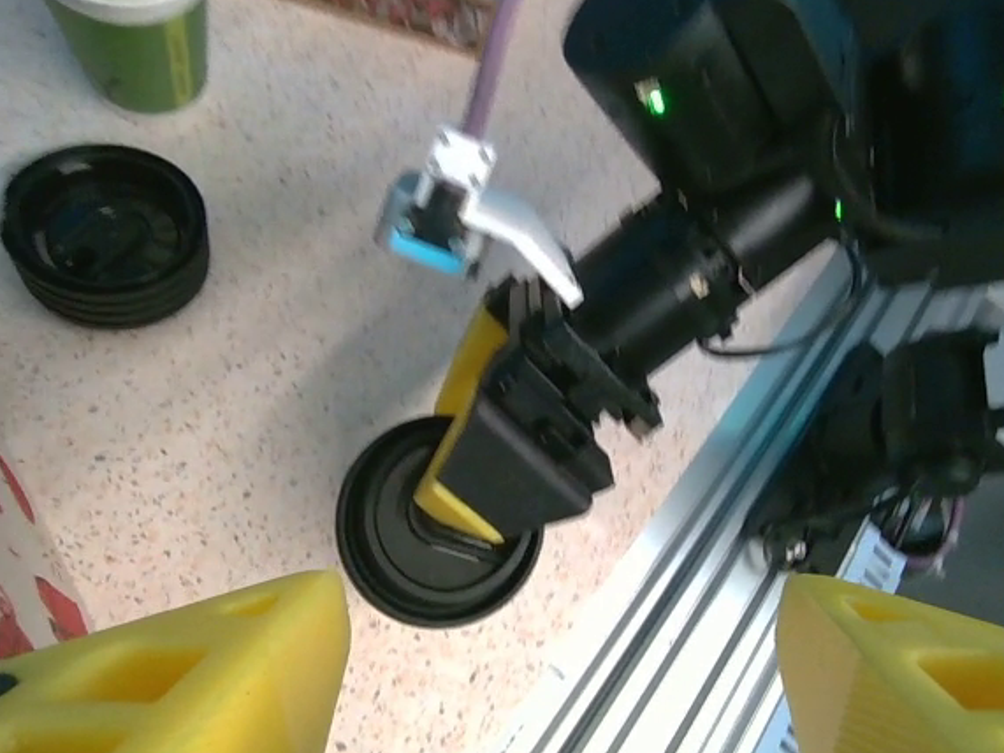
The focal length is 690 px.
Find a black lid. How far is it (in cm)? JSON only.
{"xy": [403, 558], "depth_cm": 27.1}
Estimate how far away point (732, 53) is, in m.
0.184
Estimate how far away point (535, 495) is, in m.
0.244
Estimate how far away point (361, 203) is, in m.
0.448
